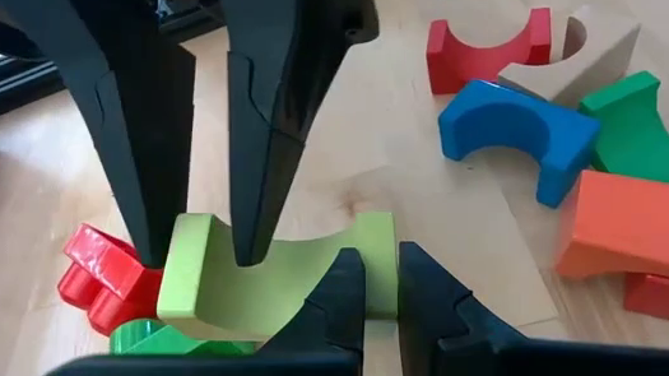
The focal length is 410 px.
(1) Depth of pixel (365, 250) from the viewer? A rough figure will do.
Solution: About 4 inches.
(2) Does pixel (24, 153) appear deeper in the image than pixel (187, 329)?
Solution: Yes.
(3) What's the distance to pixel (8, 264) from the camera position? A rough figure will do.
Solution: About 11 inches.
(4) Give me the range from the camera to the light green arch block at (274, 281). A rough figure will do.
Solution: About 5 inches.
(5) Estimate the camera's range to pixel (147, 212). A rough figure will do.
Solution: About 4 inches.
(6) Estimate the camera's range to pixel (599, 181). A rough figure will do.
Solution: About 5 inches.
(7) Pixel (32, 228) — depth? A rough figure will do.
Solution: About 11 inches.
